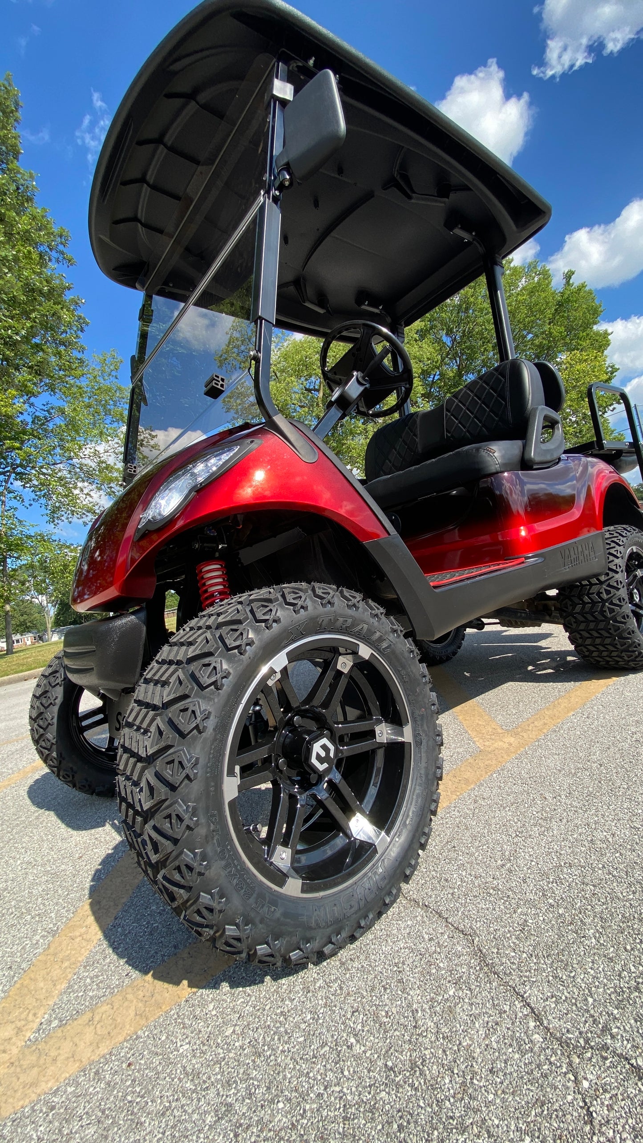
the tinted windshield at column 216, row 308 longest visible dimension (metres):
1.06
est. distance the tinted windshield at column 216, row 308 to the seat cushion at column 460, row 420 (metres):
1.11
